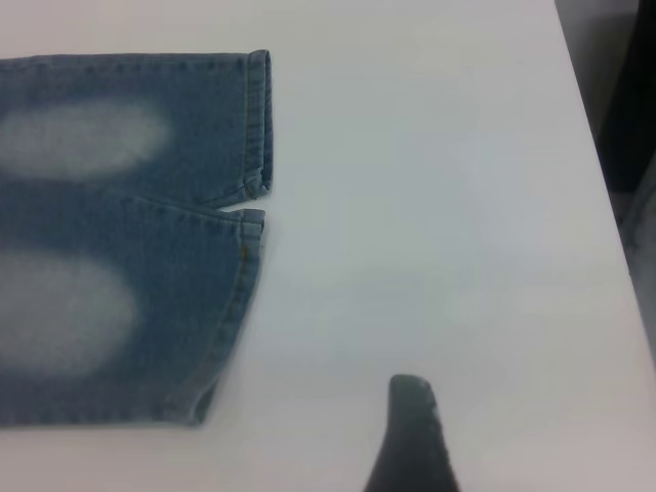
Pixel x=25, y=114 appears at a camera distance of 58.8 centimetres.
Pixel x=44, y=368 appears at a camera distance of 44.4 centimetres.
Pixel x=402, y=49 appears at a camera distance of 58.6 centimetres.
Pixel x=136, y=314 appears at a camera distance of 46.2 centimetres.
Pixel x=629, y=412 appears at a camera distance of 39.3 centimetres.
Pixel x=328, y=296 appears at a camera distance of 45.4 centimetres.
